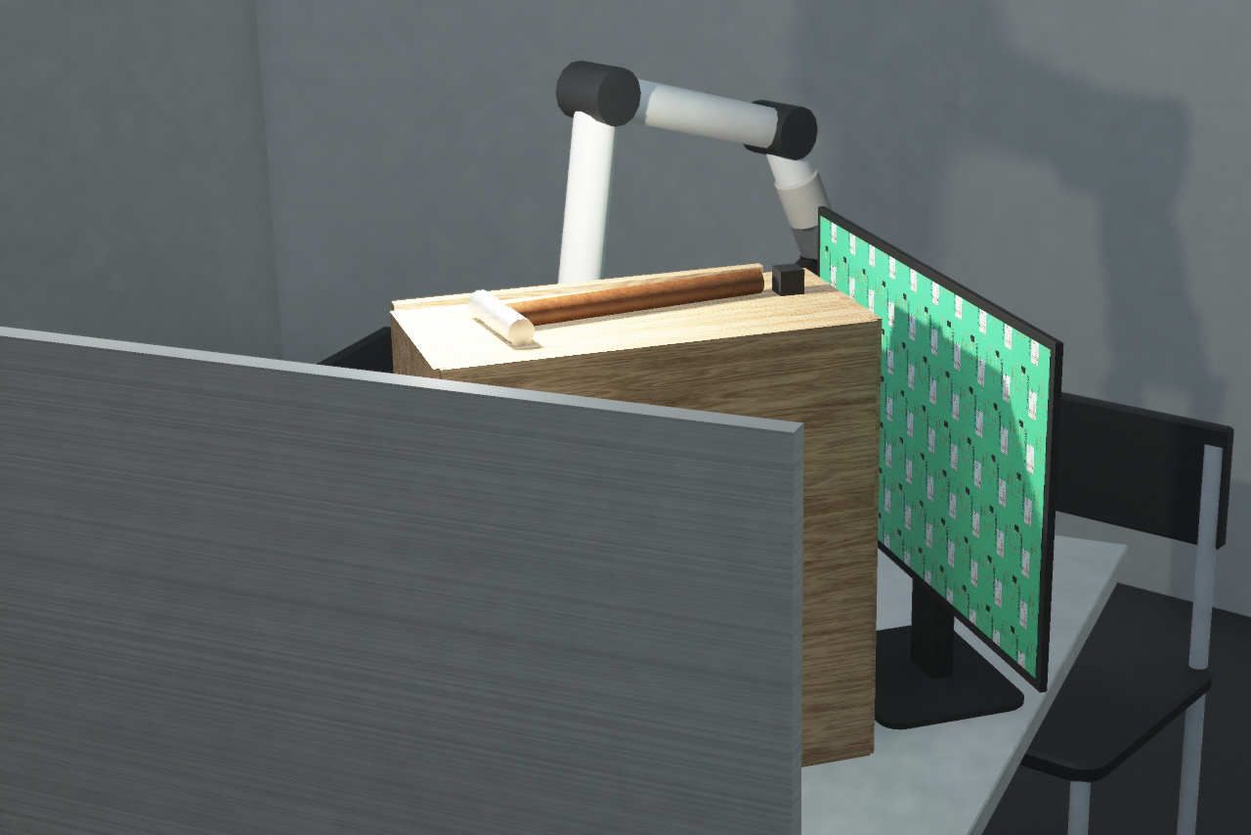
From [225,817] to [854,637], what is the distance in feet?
2.357

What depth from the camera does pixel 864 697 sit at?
2.174m

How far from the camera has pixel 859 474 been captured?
2092 mm

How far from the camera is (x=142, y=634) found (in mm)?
1666

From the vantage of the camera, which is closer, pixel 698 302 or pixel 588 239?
pixel 698 302

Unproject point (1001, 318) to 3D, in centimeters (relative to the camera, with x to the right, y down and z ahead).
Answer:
(36.0, -9.5, 205.2)

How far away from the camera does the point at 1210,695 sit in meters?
4.219

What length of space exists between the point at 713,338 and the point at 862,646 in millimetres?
374

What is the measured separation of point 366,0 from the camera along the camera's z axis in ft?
18.823

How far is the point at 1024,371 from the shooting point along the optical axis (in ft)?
6.618

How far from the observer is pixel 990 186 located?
15.353ft

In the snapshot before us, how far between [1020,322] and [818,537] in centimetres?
28.8

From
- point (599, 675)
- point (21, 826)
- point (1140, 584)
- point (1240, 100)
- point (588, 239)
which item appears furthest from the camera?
point (1140, 584)

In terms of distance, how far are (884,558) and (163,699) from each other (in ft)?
3.992

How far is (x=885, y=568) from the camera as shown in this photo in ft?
8.703

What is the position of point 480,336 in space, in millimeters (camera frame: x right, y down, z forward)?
(-137, -76, 2023)

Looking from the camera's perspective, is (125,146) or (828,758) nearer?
(828,758)
